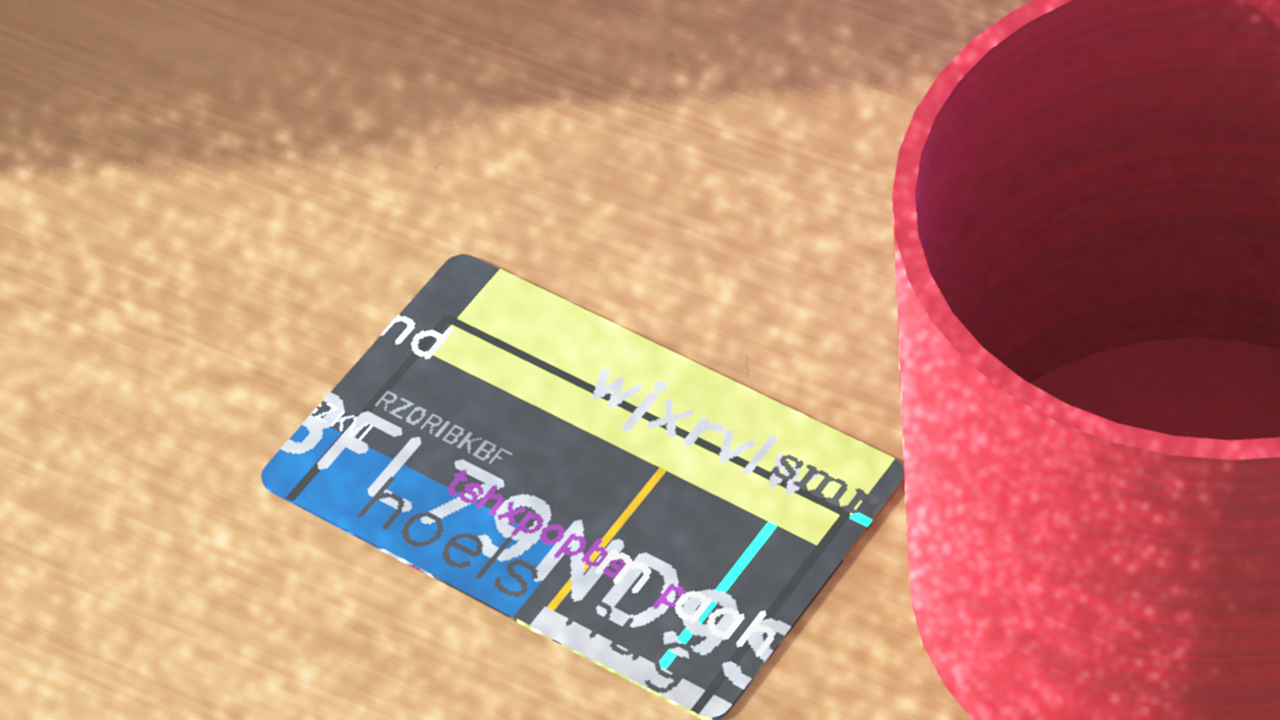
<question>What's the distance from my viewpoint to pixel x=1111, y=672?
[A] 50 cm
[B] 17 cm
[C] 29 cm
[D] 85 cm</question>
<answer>A</answer>
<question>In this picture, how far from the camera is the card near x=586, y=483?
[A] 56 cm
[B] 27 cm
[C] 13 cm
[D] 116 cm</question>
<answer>A</answer>
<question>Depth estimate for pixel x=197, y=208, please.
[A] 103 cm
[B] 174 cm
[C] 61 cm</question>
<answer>C</answer>
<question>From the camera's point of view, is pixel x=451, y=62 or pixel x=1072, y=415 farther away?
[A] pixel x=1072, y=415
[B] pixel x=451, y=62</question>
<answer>B</answer>
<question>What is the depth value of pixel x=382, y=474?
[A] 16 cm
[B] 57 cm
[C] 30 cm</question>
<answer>B</answer>
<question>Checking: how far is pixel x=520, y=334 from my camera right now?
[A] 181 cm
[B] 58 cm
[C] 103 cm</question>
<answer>B</answer>
